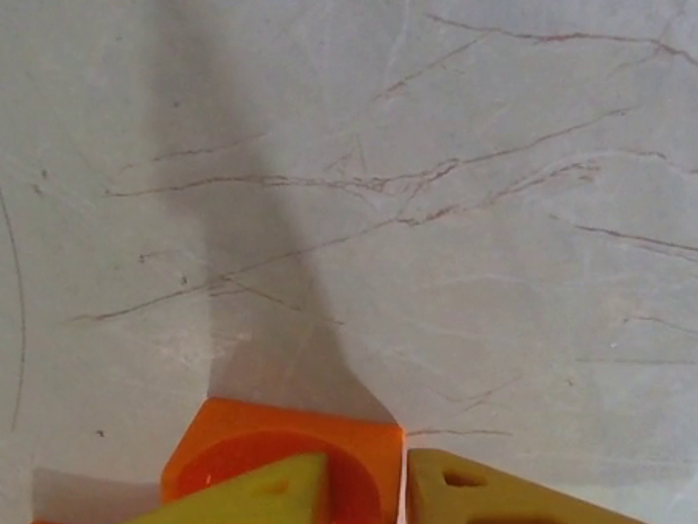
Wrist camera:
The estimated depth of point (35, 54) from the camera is 3 in.
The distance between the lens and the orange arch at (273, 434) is 4 in.
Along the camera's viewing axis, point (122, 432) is 4 in out.
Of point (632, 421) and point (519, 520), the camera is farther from point (632, 421).
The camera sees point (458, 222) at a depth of 3 in.
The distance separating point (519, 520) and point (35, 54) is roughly 3 in.
